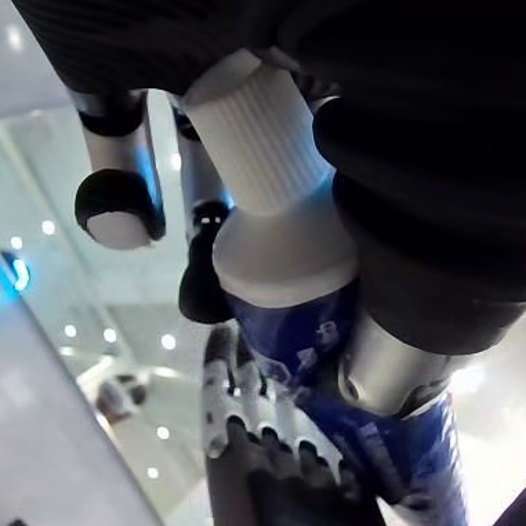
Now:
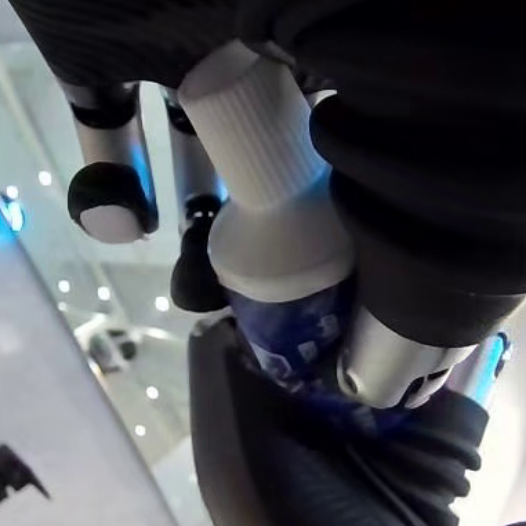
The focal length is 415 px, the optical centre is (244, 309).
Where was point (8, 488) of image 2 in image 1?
out of view
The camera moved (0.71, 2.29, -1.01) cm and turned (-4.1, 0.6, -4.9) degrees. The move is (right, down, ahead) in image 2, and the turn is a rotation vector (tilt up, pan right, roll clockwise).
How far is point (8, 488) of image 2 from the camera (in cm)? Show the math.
In image 1: out of view, so can't triangulate
Depth by eye ≈ 46.8 cm
